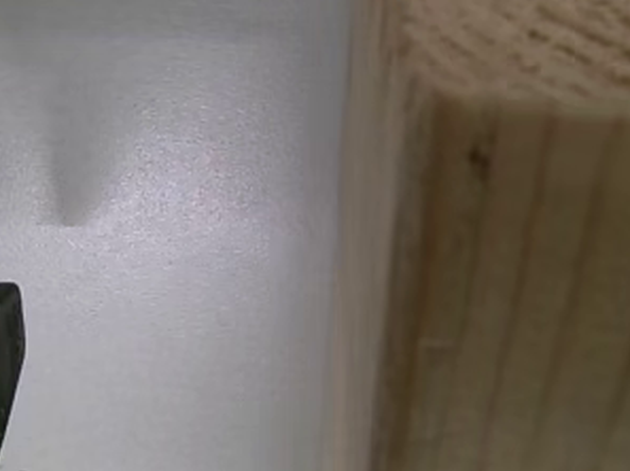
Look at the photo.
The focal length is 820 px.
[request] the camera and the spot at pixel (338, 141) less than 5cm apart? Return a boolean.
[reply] false
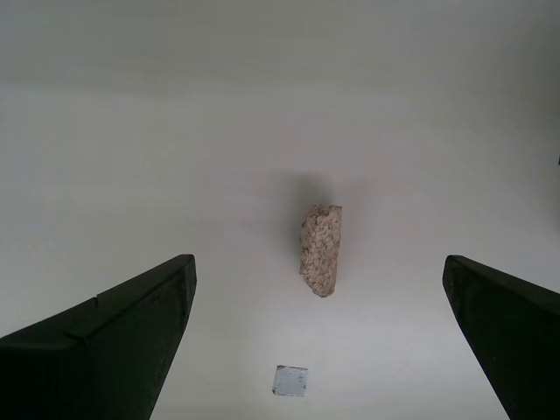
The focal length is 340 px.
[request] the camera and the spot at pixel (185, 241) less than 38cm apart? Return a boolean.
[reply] true
